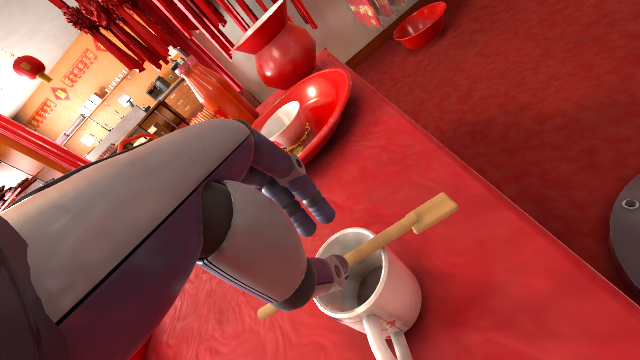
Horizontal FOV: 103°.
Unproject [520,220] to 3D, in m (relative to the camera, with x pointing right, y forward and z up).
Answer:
(0.176, 0.223, -0.035)

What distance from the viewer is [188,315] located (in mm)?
441

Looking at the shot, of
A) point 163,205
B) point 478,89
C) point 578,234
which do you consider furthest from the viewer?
point 478,89

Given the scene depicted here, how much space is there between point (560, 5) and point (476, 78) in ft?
1.586

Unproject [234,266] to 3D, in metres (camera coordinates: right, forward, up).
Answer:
(-0.028, 0.082, -0.028)

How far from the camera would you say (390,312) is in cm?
19.5

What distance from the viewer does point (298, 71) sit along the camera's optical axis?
2.293 feet

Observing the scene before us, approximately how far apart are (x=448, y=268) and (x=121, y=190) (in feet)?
0.833

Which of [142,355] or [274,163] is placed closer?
[274,163]

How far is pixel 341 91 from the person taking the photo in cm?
48.4

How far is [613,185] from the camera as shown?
0.689 meters

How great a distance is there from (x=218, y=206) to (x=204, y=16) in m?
2.021

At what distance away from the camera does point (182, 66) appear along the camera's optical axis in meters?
0.662

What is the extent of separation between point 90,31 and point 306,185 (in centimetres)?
193.5

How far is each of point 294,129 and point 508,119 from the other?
93.6 centimetres

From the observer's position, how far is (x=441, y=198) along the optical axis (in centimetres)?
18.9

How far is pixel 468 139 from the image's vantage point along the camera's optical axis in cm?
105.8

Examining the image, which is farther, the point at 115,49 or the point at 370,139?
the point at 115,49

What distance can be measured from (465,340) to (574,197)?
81.3 cm

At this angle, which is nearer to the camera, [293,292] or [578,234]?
[293,292]

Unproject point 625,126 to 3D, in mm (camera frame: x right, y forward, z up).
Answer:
(903, 751, 158)

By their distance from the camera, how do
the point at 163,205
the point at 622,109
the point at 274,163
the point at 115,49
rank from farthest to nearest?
the point at 115,49 > the point at 622,109 > the point at 274,163 > the point at 163,205

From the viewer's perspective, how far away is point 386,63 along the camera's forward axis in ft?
6.197
